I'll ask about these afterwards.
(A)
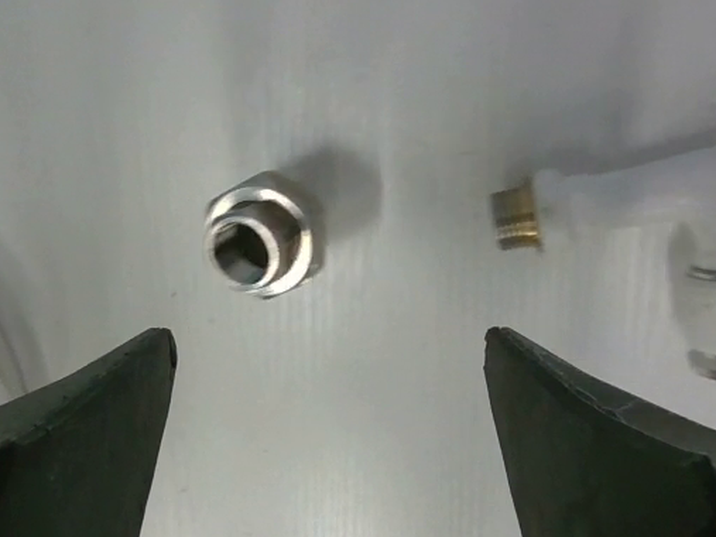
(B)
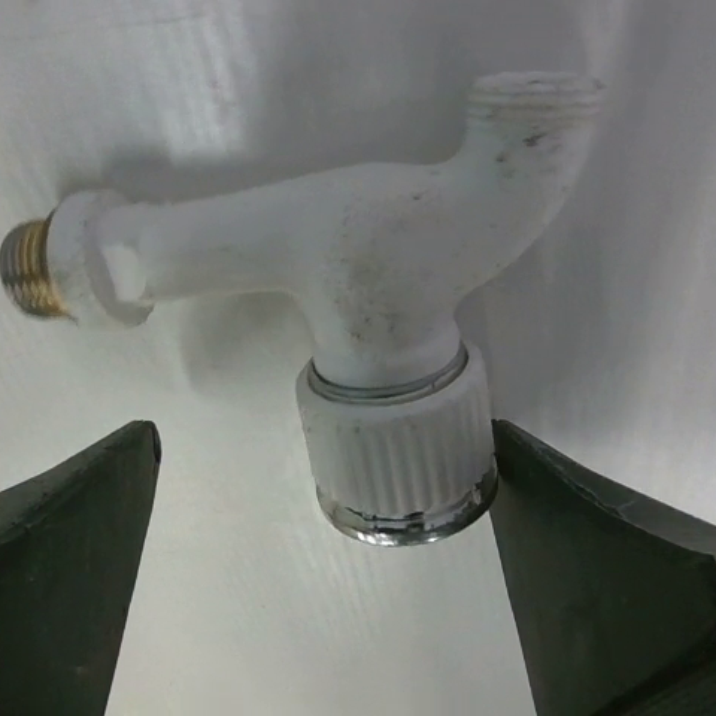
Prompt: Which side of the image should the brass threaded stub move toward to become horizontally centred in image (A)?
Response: Left

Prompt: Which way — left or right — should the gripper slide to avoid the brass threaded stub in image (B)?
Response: Right

